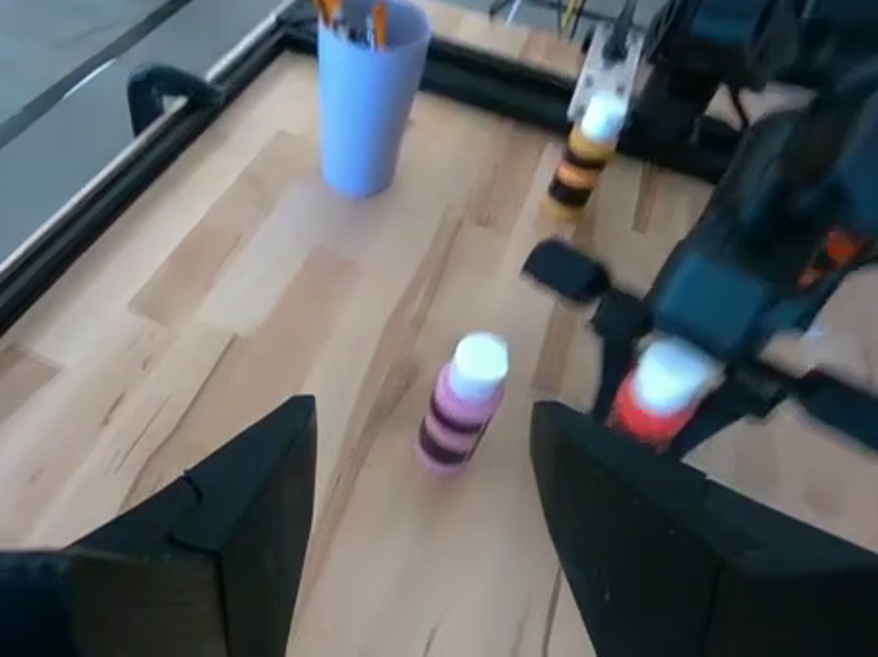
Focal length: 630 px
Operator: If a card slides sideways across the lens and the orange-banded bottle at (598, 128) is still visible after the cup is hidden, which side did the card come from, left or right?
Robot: Left.
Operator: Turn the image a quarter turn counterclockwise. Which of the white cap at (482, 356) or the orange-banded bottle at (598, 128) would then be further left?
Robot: The orange-banded bottle.
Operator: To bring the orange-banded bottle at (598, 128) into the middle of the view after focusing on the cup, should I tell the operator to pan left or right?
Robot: Right.
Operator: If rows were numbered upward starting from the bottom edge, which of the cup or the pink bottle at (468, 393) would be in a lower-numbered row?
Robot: The pink bottle.
